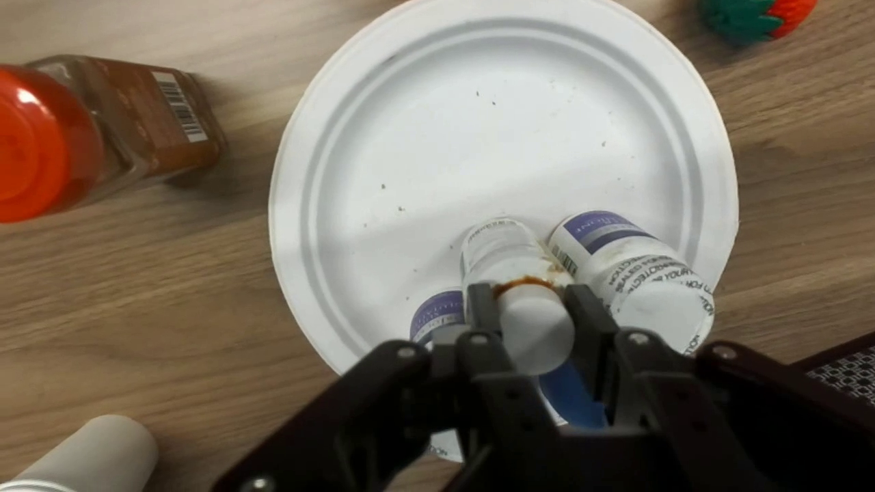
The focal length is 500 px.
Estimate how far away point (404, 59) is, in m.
0.217
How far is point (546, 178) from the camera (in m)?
0.249
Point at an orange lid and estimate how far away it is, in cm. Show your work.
Pixel: (50, 137)
Opposite edges: (51, 78), (51, 212)
Apparent size = 212 - 78 = 134 px
Actual size ≈ 3.8 cm
Depth = focal length * actual size / apparent size = 500 * 3.8 / 134 = 14.2 cm
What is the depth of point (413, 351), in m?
0.120
